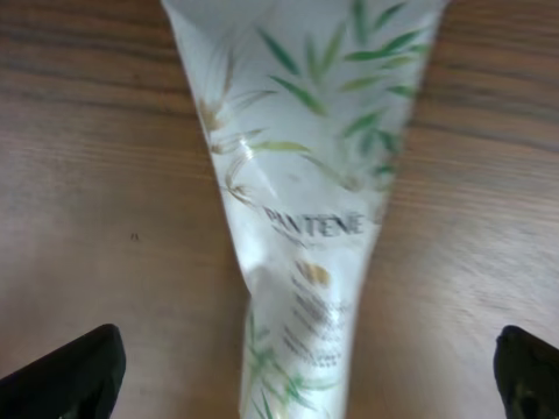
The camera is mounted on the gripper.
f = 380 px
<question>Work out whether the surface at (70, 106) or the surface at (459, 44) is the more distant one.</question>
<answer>surface at (70, 106)</answer>
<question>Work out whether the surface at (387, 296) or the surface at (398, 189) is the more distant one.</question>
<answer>surface at (387, 296)</answer>
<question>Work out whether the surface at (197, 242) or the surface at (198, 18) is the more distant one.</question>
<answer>surface at (197, 242)</answer>
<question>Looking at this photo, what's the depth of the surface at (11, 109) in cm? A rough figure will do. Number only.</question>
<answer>15</answer>
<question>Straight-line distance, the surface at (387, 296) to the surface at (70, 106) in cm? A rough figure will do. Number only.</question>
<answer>14</answer>
